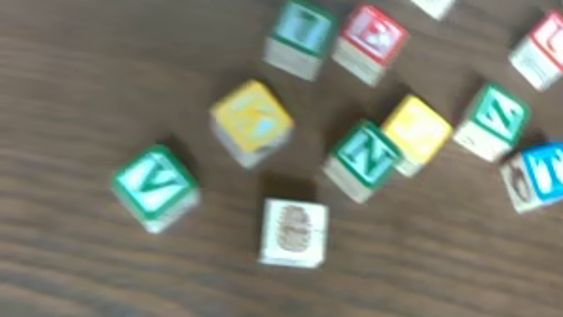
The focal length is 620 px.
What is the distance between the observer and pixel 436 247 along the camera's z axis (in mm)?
352

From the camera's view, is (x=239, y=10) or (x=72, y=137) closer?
(x=72, y=137)

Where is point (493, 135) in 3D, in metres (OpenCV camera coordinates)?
(0.123, -0.014, 0.345)

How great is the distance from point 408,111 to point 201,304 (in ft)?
0.505

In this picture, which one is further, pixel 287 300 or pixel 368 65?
pixel 368 65

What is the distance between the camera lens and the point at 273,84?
37.3cm

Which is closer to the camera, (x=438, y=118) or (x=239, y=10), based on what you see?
(x=438, y=118)

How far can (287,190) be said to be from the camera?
0.354 metres

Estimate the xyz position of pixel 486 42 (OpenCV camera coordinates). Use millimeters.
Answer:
(135, -77, 397)

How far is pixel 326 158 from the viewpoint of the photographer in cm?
36.2

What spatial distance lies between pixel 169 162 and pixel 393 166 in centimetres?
11.7

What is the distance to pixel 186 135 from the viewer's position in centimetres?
35.8

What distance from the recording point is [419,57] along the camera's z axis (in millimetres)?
389

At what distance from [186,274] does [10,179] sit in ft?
0.338

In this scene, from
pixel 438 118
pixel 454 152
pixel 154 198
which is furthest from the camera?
pixel 454 152

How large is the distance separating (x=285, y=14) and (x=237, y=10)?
0.041 m

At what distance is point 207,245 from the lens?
1.118 feet

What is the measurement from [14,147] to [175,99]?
0.086 metres

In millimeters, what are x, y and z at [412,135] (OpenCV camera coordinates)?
(73, -13, 339)

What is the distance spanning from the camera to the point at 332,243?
0.347 metres

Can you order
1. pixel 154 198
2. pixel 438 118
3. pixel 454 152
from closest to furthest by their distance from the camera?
pixel 154 198, pixel 438 118, pixel 454 152

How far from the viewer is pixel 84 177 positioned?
1.134 ft

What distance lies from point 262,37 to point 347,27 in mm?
56
